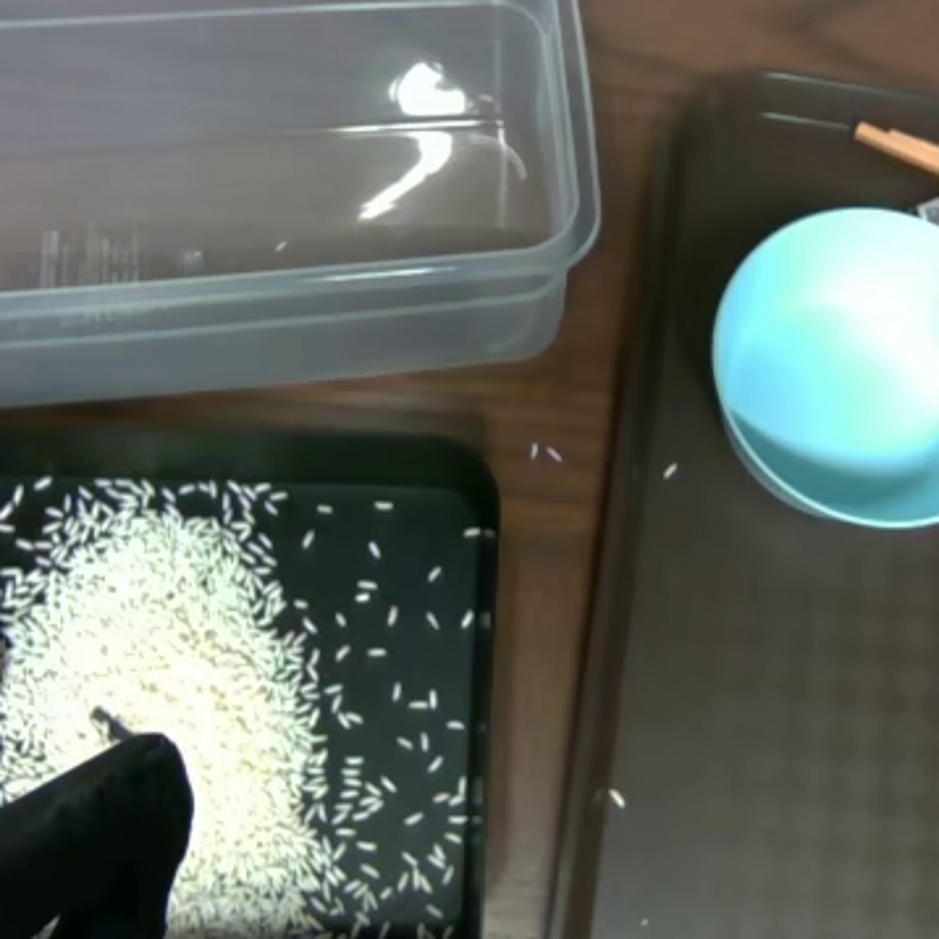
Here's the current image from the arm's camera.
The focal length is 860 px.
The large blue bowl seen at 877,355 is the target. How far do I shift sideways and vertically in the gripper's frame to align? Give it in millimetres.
115 mm right and 37 mm down
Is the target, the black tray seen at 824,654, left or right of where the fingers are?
right
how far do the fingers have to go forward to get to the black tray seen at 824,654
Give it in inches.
7.4 in
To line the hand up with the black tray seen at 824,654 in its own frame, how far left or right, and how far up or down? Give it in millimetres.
87 mm right and 130 mm down
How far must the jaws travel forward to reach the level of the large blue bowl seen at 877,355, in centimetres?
26.2 cm
